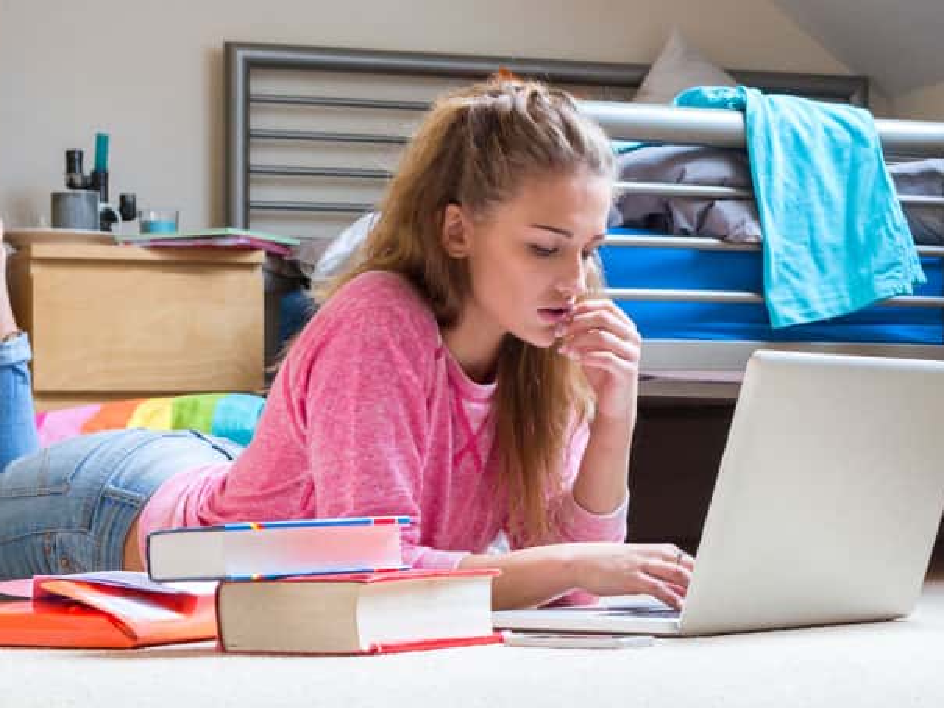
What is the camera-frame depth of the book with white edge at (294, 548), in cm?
149.3
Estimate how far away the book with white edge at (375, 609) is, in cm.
151.1
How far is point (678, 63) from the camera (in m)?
4.586
